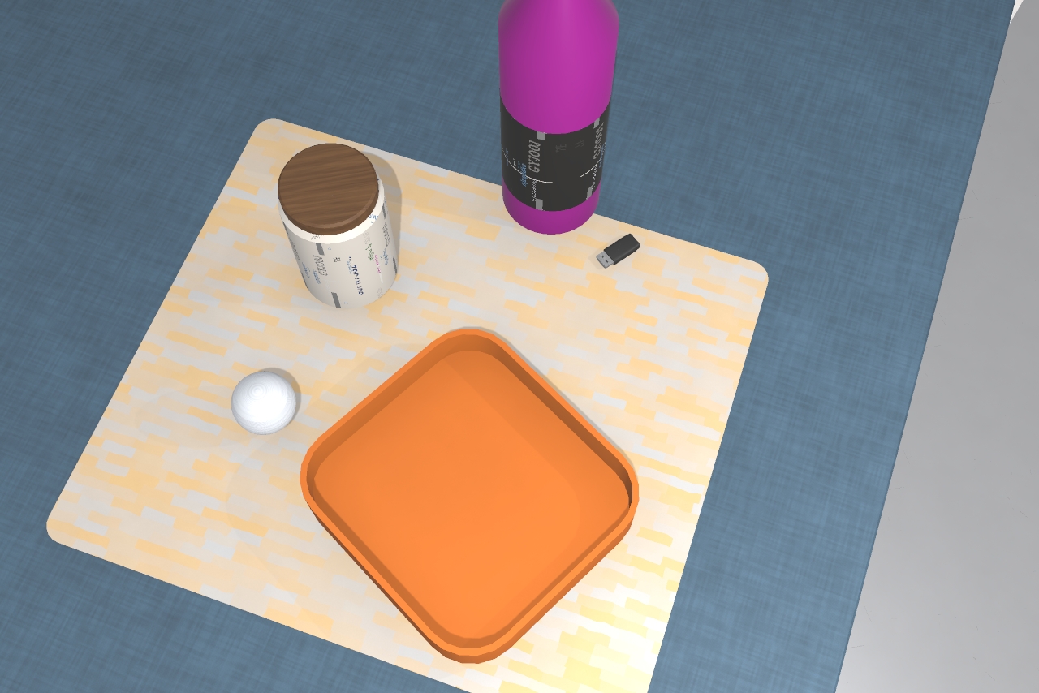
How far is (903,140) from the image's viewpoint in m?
1.087

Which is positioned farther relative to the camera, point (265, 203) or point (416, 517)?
point (265, 203)

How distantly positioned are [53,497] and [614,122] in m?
0.590

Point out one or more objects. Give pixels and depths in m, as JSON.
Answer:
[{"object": "ball", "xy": [263, 402], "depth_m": 0.924}, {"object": "jar", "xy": [338, 225], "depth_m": 0.890}]

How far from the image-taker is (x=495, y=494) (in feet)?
3.089

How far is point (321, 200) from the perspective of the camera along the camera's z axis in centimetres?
89.7

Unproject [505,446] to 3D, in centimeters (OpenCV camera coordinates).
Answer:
(-1.2, 8.2, 95.8)

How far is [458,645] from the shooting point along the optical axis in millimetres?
892

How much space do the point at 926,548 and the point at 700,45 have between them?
103.2 centimetres

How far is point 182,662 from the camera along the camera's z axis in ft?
2.922

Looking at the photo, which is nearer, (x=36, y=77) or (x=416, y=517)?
(x=416, y=517)

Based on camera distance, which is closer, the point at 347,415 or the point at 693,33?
the point at 347,415

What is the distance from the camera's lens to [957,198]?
1.061m

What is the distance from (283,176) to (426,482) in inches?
10.52

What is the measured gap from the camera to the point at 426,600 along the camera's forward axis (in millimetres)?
906

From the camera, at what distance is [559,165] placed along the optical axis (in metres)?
0.943

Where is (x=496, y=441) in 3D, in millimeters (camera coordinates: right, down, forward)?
(-19, 78, 960)

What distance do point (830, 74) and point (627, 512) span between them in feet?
1.583
